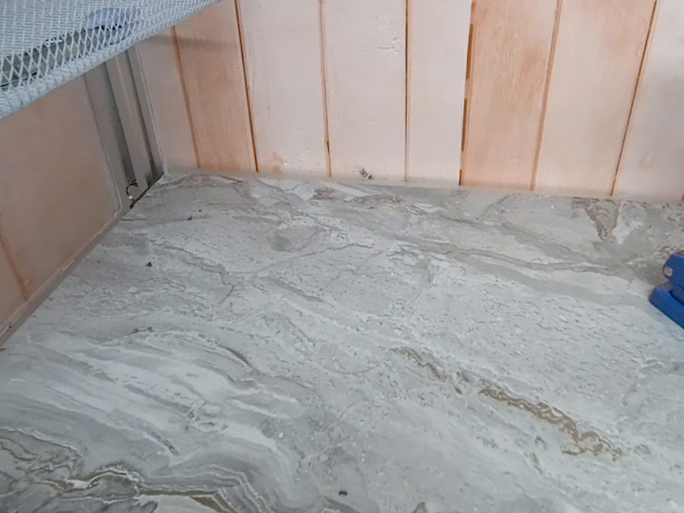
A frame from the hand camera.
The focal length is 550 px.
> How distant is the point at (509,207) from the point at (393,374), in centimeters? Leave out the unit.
18.2
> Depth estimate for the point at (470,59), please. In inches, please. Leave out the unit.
16.1
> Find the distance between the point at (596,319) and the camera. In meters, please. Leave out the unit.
0.309
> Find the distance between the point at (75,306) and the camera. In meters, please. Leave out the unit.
0.359
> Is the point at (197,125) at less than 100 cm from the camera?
yep
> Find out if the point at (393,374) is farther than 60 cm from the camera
nope
